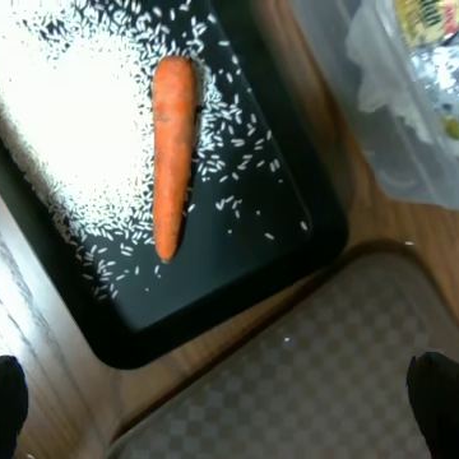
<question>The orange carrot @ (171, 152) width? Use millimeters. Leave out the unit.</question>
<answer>23</answer>
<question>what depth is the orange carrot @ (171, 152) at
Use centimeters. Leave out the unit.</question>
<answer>26.5</answer>
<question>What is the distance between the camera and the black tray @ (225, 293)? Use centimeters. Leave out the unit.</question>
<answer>30.3</answer>
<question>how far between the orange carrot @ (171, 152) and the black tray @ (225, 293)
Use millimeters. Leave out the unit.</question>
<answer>109</answer>
